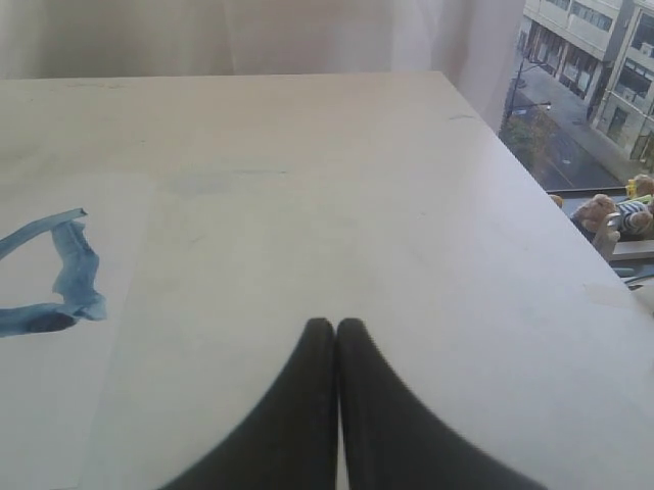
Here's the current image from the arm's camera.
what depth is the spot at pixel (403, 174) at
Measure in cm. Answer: Roughly 49.2 centimeters.
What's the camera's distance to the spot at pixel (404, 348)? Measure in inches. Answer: Roughly 12.4 inches.
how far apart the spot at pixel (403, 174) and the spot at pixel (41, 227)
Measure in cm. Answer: Roughly 31.9 centimeters.
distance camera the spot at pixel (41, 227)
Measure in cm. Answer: Roughly 40.6 centimeters.
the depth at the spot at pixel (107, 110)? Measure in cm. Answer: Roughly 59.2 centimeters.
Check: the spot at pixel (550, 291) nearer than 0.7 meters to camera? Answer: Yes.
